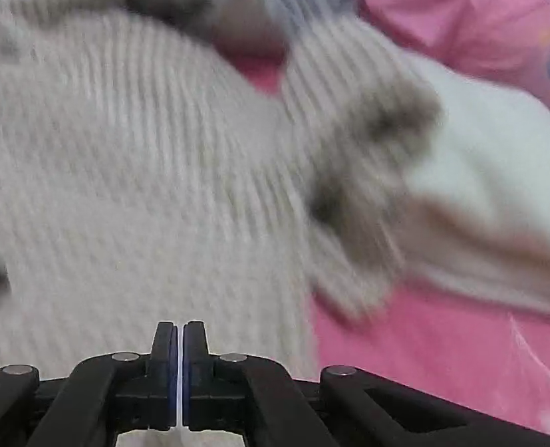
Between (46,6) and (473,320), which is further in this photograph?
(46,6)

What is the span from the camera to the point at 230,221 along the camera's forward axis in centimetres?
32.7

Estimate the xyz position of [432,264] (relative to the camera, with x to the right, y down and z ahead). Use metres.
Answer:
(0.113, 0.029, 0.343)

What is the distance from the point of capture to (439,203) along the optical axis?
12.19 inches

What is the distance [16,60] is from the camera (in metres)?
0.362

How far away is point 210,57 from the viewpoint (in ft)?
1.448

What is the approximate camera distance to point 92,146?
13.20 inches

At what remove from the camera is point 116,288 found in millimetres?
254

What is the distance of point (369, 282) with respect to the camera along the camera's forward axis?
314 mm

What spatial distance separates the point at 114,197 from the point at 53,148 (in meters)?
0.065

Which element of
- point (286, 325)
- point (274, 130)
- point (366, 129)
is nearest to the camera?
point (286, 325)

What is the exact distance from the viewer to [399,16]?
22.86 inches

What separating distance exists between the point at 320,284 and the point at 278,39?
0.287 meters

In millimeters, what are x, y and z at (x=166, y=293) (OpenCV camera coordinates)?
(-58, 38, 263)

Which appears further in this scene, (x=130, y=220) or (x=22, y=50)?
(x=22, y=50)

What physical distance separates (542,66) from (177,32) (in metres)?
0.470
